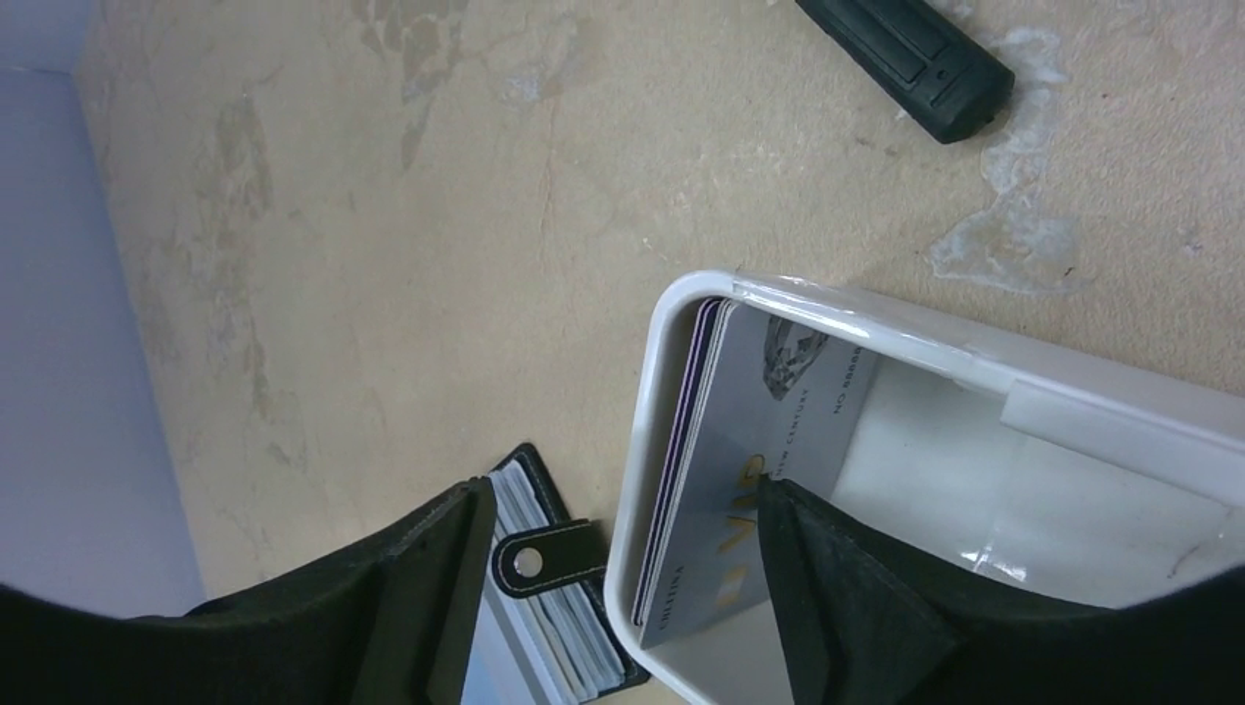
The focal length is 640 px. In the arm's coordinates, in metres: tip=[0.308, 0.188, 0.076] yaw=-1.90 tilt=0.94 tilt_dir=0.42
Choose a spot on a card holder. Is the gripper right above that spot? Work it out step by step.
Card holder: at (546, 558)
Where the gripper would land: (627, 515)
Error right in the picture ~ -0.068 m
Error up in the picture ~ -0.039 m
Picture right, in the arm's axes = (cos(yaw), sin(yaw)) = (cos(-1.90), sin(-1.90)) = (-0.323, -0.946)
Picture up, in the arm's axes = (-sin(yaw), cos(yaw)) = (0.946, -0.323)
Move = error right * picture right + error up * picture up = -0.068 * (-0.323, -0.946) + (-0.039) * (0.946, -0.323) = (-0.015, 0.077) m
Goal = tip + move = (0.308, 0.188) + (-0.015, 0.077) = (0.293, 0.265) m
Distance to move = sqrt((-0.015)**2 + 0.077**2) = 0.078 m
Lined up (within 0.02 m)? 0.078 >= 0.02, so no
